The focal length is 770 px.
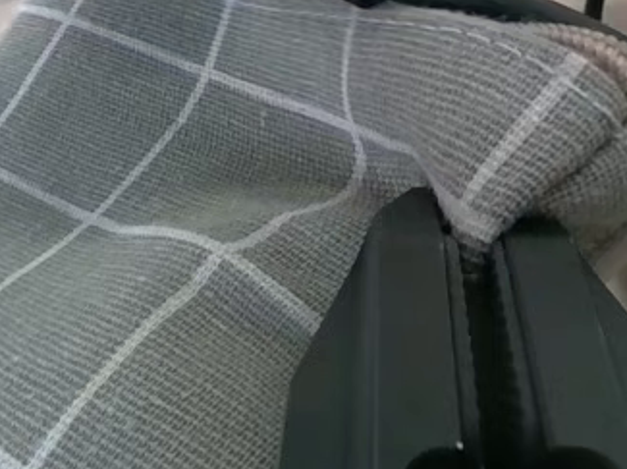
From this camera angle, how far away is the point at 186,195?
0.12m

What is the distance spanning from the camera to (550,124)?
75mm

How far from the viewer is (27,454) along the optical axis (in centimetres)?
9.2

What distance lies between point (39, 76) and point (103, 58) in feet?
0.05

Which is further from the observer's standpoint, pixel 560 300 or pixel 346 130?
pixel 346 130

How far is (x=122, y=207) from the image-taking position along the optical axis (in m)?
0.12

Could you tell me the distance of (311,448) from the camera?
0.06 metres

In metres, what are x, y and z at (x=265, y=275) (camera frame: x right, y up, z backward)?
(-0.006, -0.005, -0.100)

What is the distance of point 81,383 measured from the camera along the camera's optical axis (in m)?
0.10

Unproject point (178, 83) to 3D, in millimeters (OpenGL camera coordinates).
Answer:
(-22, 25, -128)

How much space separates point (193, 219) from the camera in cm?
11.5

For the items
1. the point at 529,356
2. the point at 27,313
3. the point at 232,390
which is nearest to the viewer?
the point at 529,356

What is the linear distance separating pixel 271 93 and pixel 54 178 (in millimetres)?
43

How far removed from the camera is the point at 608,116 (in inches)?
2.96

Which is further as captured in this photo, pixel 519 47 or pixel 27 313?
pixel 27 313

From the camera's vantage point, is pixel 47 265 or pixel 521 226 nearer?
pixel 521 226

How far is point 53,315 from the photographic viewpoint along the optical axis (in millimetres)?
107

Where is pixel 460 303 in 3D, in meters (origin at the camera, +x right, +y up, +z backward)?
(0.014, -0.006, -0.071)

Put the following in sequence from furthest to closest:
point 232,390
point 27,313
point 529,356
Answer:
point 27,313 > point 232,390 > point 529,356

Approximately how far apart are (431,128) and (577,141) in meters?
0.02

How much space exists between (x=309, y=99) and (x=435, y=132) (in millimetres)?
33

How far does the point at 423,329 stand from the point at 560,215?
0.02 m
